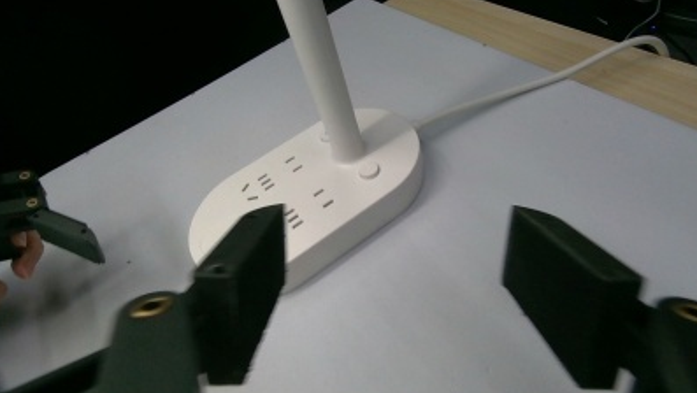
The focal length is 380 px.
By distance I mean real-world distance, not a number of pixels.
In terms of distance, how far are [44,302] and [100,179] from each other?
12.9cm

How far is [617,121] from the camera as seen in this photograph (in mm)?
276

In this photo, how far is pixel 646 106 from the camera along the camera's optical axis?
0.281 meters

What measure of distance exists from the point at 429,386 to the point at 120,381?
7.17 inches

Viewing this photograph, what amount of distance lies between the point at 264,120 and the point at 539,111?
249 millimetres

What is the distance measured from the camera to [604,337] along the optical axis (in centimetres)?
6.7

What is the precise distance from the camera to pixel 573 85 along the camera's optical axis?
0.310 metres

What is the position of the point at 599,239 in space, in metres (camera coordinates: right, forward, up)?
(0.151, 0.224, -0.026)

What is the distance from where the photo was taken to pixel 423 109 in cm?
33.4

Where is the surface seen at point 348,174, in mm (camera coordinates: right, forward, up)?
(0, 266, 15)

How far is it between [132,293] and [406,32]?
364 millimetres

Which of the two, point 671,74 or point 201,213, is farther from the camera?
point 671,74

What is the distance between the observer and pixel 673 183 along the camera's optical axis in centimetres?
23.4

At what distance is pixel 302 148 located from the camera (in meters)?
0.294

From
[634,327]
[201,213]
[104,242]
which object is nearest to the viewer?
[634,327]

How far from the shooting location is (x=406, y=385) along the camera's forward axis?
202mm

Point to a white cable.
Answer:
(531, 88)

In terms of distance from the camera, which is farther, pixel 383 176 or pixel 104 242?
pixel 104 242
